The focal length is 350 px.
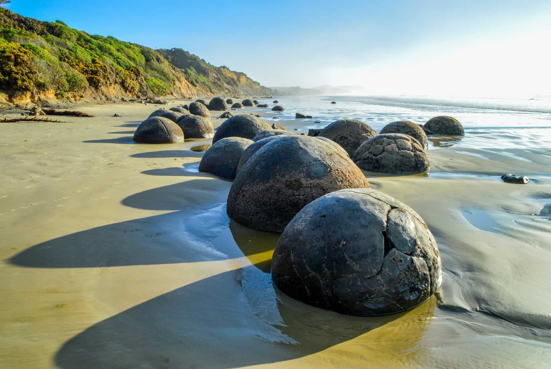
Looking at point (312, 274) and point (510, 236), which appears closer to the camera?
point (312, 274)

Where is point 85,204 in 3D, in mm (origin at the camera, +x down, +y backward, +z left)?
(265, -4656, 2509)

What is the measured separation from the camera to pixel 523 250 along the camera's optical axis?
11.8ft

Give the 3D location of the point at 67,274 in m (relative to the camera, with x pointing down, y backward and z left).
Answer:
(0.75, -2.94, 1.73)

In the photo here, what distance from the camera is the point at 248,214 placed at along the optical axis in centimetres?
423

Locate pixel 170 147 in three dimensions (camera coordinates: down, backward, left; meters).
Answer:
(-1.03, -9.85, 2.93)

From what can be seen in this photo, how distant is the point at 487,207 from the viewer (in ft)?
16.3

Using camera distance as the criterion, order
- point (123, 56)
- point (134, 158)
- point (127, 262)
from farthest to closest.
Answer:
point (123, 56) > point (134, 158) > point (127, 262)

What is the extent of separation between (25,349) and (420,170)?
23.4 ft

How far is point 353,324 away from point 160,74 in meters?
43.9

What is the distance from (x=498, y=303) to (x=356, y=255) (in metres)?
1.23

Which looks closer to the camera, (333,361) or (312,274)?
(333,361)

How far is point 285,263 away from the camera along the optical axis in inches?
111

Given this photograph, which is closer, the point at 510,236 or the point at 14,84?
the point at 510,236

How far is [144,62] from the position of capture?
41750 mm

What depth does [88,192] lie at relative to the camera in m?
5.19

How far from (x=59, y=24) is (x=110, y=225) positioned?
122 ft

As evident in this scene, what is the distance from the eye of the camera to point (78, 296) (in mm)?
2639

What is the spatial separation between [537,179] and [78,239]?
7525mm

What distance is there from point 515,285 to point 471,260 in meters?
0.47

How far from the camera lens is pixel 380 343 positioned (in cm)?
231

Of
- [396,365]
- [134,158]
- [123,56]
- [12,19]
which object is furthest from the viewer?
[123,56]

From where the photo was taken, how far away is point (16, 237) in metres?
3.58
